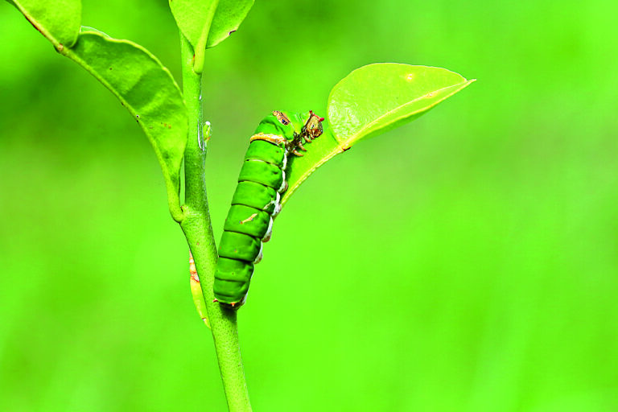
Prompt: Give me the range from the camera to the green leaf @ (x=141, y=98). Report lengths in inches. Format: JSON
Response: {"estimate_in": 7.4}

